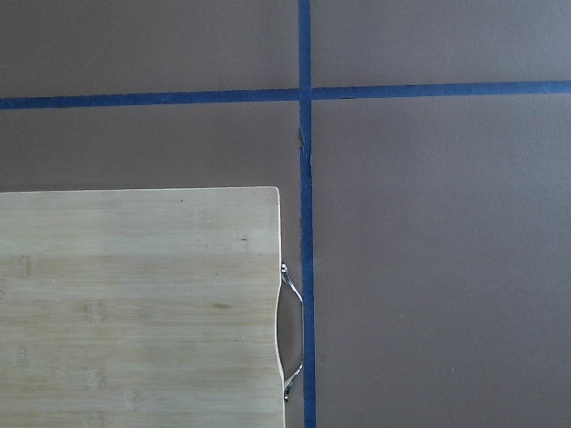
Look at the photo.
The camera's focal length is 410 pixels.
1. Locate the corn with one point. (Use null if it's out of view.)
null
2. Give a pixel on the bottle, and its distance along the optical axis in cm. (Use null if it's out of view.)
null
